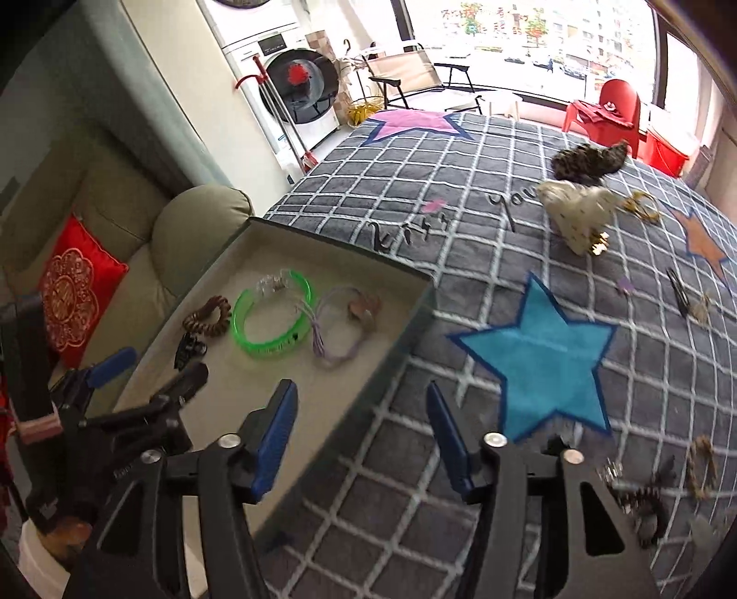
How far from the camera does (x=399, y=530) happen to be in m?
0.132

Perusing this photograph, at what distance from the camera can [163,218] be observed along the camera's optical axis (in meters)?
0.607

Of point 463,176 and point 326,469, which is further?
point 463,176

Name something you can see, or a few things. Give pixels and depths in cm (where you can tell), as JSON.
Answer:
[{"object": "shallow beige-lined box", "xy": [276, 258], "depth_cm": 26.3}, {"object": "white dotted bow", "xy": [576, 211], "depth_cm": 16.6}, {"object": "brown spiral hair tie", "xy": [207, 317]}, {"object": "green translucent bangle", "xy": [271, 317]}, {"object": "leopard scrunchie", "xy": [589, 161]}, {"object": "dark clip", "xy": [679, 293]}]

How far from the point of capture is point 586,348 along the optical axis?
153 mm

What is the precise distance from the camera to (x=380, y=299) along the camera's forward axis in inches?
8.18

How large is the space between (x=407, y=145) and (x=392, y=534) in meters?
0.423

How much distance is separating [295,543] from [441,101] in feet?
5.434

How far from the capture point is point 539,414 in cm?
14.4

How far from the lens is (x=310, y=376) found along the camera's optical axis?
197 mm

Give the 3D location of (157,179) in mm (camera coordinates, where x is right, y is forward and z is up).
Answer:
(-720, 726, 480)

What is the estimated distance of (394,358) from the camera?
0.545ft

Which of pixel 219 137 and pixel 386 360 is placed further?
pixel 219 137

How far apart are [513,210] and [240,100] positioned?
1090 millimetres

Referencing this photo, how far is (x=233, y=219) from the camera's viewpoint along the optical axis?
0.480m

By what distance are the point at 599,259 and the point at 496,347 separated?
14.0cm

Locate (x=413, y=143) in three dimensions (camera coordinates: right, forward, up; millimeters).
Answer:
(74, 339, 238)

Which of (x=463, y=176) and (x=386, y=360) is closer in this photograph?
(x=386, y=360)
